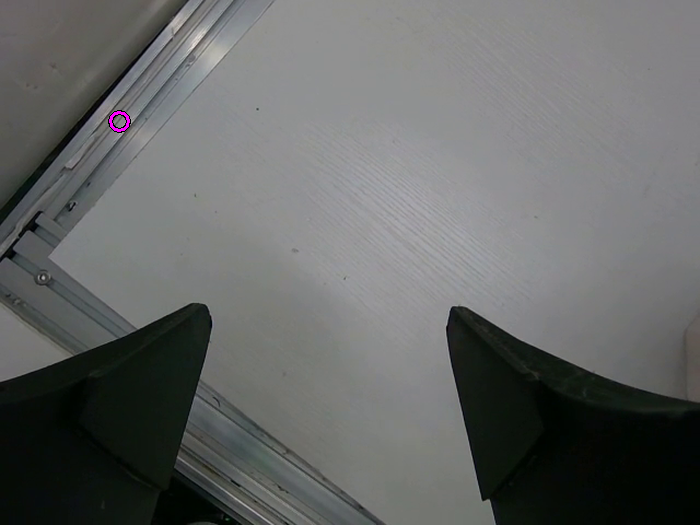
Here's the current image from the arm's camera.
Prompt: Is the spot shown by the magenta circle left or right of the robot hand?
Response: left

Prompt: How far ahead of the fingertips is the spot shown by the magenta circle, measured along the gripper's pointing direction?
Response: 0.255m

